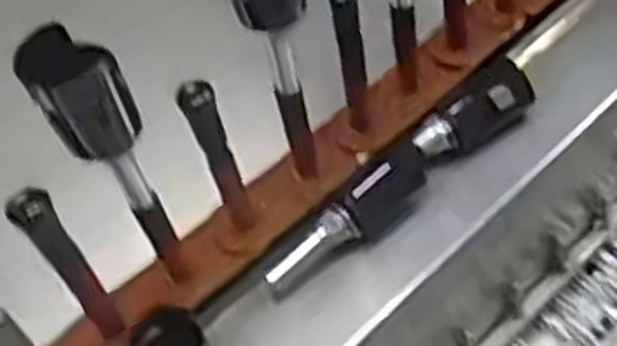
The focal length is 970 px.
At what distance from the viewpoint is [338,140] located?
0.683 m

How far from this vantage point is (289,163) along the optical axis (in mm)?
665

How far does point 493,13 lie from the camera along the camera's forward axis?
2.368ft

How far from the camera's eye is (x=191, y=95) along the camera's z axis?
0.548 metres

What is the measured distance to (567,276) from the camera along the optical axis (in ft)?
2.542

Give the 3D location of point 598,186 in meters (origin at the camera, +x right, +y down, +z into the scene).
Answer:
(0.256, 0.012, 0.839)

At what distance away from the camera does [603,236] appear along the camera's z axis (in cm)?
79.9

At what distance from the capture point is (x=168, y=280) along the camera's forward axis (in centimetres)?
64.2

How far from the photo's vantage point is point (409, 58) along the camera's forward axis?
2.241ft

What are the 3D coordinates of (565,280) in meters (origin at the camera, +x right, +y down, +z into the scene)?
(0.208, 0.087, 0.775)

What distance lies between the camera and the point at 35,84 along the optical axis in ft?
1.530

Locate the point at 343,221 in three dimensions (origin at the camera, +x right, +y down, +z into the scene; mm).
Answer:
(24, 32, 651)
